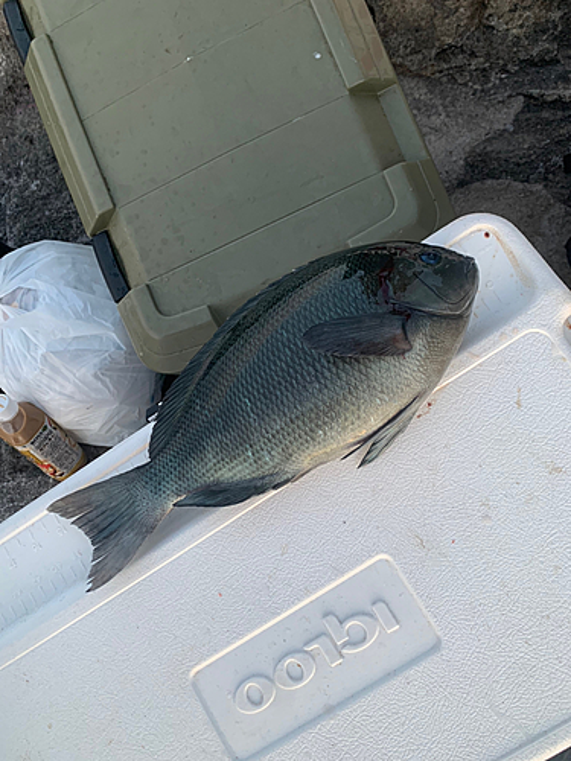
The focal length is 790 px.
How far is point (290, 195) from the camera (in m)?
0.771
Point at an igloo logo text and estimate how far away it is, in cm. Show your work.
Position in the image: (317, 656)
Edge pixels: (236, 705), (390, 611)
Apparent size = sqrt((390 - 236)**2 + (705 - 611)**2) = 180 px
True size ~ 15.5 cm
Distance = focal length * true size / apparent size = 790 * 15.5 / 180 = 68.0 cm
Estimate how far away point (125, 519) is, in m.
0.696
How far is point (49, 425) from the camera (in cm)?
92.5
